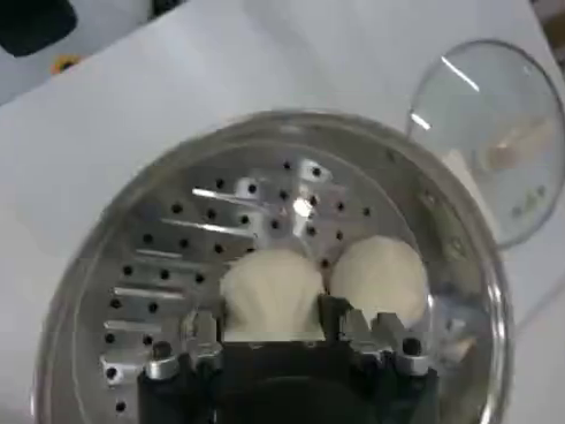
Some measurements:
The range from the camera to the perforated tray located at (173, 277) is 251 mm.
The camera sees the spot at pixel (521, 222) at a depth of 556 mm.
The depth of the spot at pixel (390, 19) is 501 mm.
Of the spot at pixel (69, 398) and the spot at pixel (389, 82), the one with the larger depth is the spot at pixel (389, 82).
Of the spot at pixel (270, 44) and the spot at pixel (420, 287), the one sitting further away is the spot at pixel (270, 44).
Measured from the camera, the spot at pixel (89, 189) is 365 mm away.
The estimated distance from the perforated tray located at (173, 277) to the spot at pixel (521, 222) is 516 mm.
